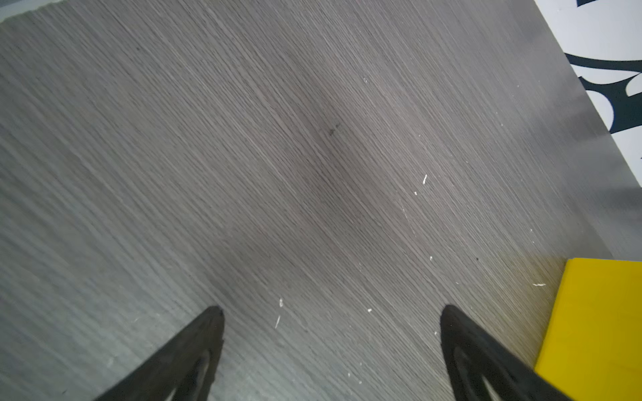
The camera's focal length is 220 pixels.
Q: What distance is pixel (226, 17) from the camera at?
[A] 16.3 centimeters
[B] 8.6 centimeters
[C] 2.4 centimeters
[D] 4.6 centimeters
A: A
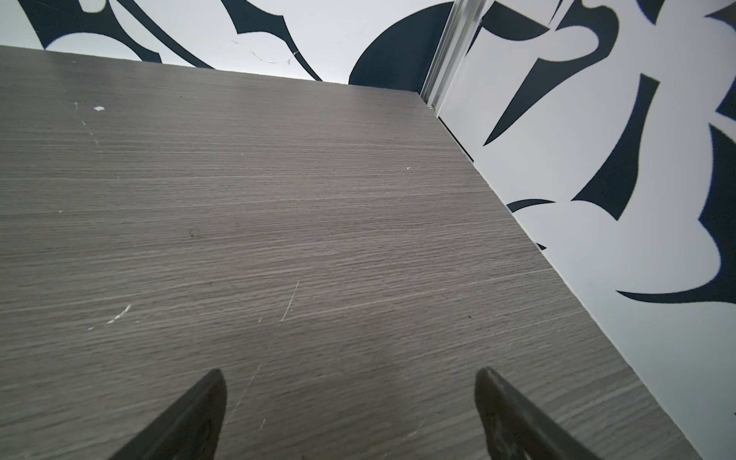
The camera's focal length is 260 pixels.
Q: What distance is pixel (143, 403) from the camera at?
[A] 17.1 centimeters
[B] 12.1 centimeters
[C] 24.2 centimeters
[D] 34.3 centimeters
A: B
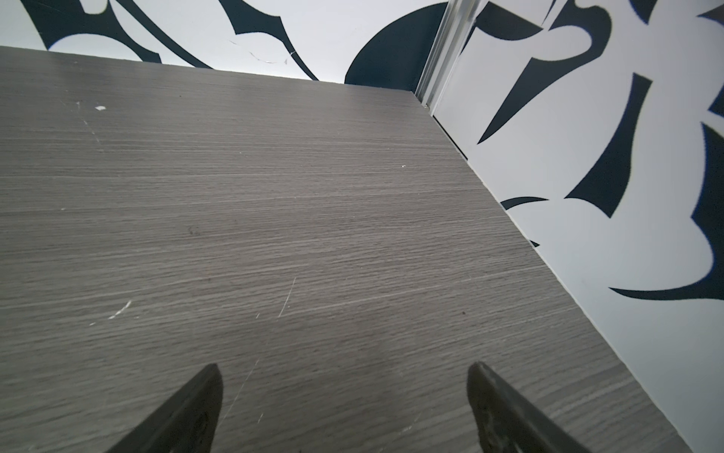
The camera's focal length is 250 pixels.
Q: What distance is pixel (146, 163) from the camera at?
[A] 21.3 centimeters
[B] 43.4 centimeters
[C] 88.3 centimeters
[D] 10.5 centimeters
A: A
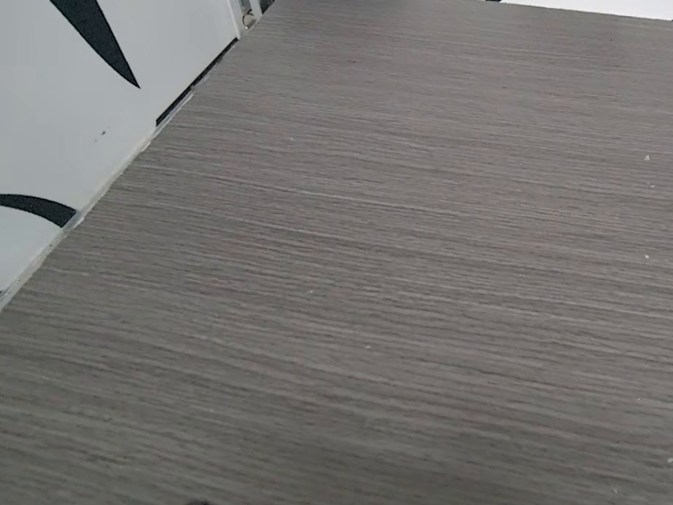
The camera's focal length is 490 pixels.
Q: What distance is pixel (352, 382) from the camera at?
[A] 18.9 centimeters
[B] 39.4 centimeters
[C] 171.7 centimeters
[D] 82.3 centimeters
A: A
